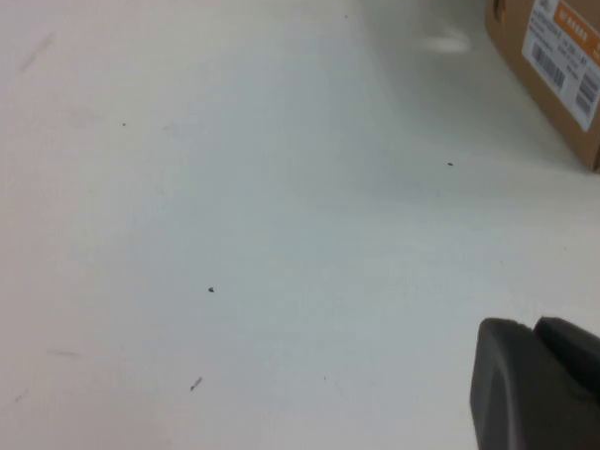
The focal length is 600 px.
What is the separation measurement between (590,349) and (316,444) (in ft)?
0.498

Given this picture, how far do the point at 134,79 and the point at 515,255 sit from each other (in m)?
0.285

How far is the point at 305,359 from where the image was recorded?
254mm

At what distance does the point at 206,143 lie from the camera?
1.230 ft

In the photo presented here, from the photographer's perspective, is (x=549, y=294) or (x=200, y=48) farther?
(x=200, y=48)

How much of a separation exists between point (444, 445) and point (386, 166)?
0.591 feet

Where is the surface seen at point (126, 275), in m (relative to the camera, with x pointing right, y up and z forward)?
(-0.083, -0.024, 0.289)

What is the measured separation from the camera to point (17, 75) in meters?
0.431

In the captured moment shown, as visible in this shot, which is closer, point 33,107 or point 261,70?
point 33,107

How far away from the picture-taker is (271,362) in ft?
0.829

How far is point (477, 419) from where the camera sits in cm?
11.1

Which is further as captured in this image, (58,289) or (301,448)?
(58,289)

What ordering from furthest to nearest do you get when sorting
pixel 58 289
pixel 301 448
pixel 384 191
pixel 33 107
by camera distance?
pixel 33 107, pixel 384 191, pixel 58 289, pixel 301 448

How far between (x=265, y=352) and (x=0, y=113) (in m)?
0.258

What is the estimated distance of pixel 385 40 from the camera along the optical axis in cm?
49.2

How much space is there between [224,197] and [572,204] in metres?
0.194

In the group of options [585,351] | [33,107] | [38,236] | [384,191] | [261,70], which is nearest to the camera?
[585,351]

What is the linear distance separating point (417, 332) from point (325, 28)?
0.321m

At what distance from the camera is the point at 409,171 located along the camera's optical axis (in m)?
0.358

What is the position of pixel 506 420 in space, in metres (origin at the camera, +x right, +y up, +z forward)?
(0.023, -0.022, 0.068)

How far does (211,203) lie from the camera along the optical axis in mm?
331

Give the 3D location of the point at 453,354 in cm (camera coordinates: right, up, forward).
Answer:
(6.6, -5.6, 25.9)

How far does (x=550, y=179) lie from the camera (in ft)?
1.164
